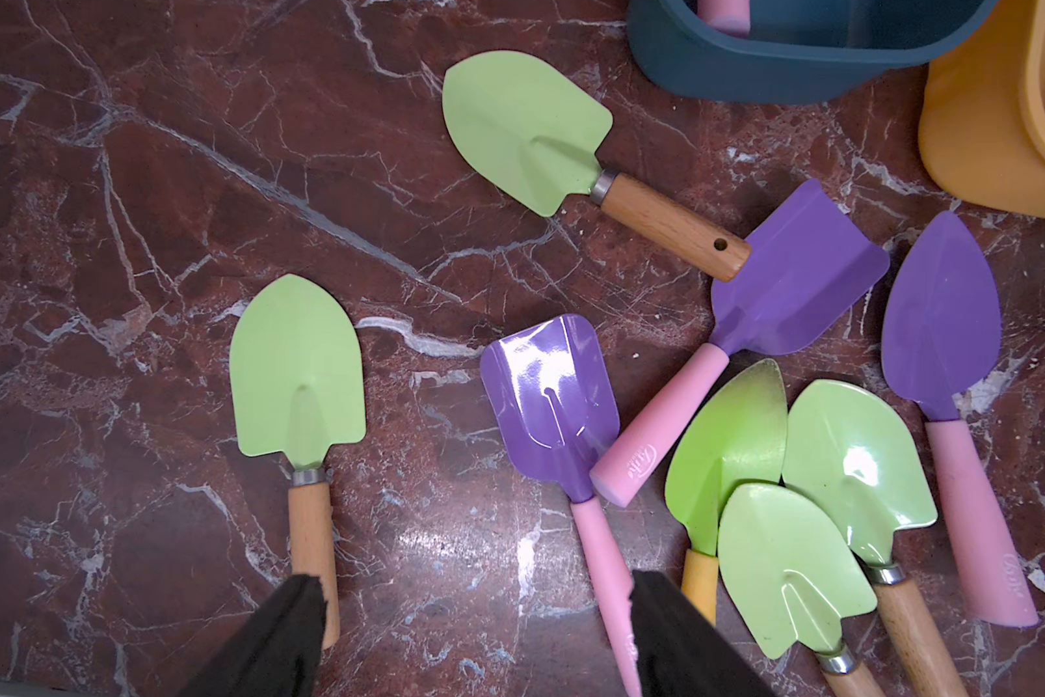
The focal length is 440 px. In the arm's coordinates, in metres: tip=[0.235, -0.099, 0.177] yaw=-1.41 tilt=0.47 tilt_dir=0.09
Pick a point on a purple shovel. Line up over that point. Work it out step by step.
Purple shovel: pixel (942, 315)
Where the gripper would land: (464, 437)
Error right in the image ≈ 0.284 m
Error up in the image ≈ 0.067 m
Image right, in the arm's axes = (cos(yaw), sin(yaw)) = (cos(-1.41), sin(-1.41)) = (0.160, -0.987)
Image up, in the arm's axes = (-sin(yaw), cos(yaw)) = (0.987, 0.160)
Move = error right · image right + error up · image up = 0.284 · (0.160, -0.987) + 0.067 · (0.987, 0.160) = (0.112, -0.270) m
Goal = tip + move = (0.235, -0.099) + (0.112, -0.270) = (0.347, -0.369) m
Distance to move = √(0.112² + (-0.270)²) = 0.292 m
Already lined up (within 0.02 m)? 0.292 ≥ 0.02, so no
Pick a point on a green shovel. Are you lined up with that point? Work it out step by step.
Green shovel: pixel (296, 373)
Where the gripper would land: (464, 437)
Error right in the image ≈ -0.098 m
Error up in the image ≈ 0.036 m
Image right, in the arm's axes = (cos(yaw), sin(yaw)) = (cos(-1.41), sin(-1.41)) = (0.160, -0.987)
Image up, in the arm's axes = (-sin(yaw), cos(yaw)) = (0.987, 0.160)
Move = error right · image right + error up · image up = -0.098 · (0.160, -0.987) + 0.036 · (0.987, 0.160) = (0.020, 0.102) m
Goal = tip + move = (0.235, -0.099) + (0.020, 0.102) = (0.255, 0.003) m
Distance to move = √(0.020² + 0.102²) = 0.104 m
Lined up (within 0.02 m)? 0.104 ≥ 0.02, so no
